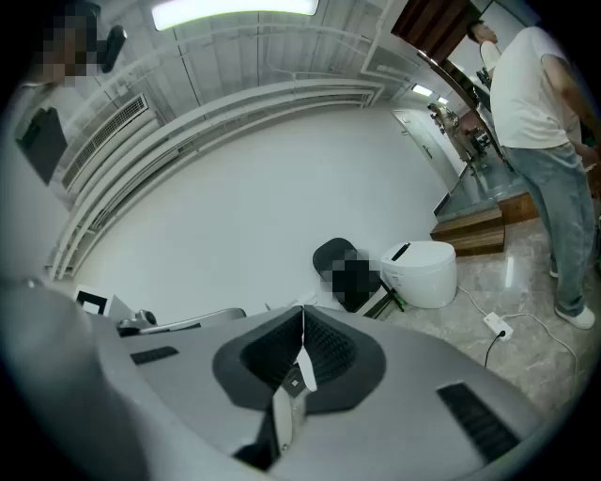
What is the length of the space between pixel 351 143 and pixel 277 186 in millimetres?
1256

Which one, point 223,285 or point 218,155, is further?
point 218,155

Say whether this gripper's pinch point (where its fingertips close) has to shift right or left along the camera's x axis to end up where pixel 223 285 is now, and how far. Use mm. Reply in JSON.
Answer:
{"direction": "left", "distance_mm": 709}

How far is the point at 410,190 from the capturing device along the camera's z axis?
172.0 centimetres

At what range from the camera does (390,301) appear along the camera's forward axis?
4.436 feet

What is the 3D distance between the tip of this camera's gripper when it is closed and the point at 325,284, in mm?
1302

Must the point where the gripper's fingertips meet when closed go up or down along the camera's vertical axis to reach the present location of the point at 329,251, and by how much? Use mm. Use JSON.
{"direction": "down", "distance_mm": 77}

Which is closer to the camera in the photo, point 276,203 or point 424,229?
point 276,203

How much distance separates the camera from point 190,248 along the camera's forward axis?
1198 millimetres

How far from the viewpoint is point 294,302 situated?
0.968 m

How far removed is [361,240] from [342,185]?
0.654 meters

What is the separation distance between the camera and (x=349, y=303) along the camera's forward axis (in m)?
1.152

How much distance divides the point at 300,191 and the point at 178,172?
4.897ft

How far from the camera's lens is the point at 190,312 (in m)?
1.089

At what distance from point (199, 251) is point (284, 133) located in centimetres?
169.6

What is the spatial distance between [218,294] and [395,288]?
1706mm

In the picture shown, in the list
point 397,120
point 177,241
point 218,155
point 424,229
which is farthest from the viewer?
point 397,120

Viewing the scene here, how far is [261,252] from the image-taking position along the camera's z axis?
4.255ft

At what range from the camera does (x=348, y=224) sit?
146.6 cm

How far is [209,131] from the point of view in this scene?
1278mm

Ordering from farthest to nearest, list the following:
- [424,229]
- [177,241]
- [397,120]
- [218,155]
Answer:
[397,120], [424,229], [218,155], [177,241]

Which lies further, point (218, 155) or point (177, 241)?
point (218, 155)

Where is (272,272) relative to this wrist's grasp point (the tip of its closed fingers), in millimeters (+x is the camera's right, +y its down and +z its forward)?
(-252, 274, 1171)

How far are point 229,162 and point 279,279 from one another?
1388 mm

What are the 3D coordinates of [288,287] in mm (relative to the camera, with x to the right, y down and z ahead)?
(-112, 460, 1274)

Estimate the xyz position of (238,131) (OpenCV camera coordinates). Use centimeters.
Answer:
(-73.6, -127.1, 137.8)

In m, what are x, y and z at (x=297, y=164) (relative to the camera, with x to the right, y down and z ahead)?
(-0.041, -0.829, 1.512)
